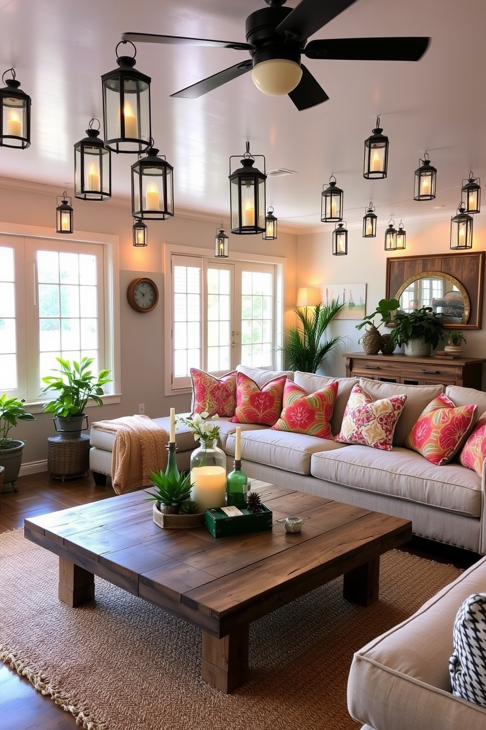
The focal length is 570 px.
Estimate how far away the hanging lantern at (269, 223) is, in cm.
430.9
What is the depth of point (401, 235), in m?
5.91
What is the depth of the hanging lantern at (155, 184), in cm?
207.4
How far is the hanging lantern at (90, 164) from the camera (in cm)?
214.6
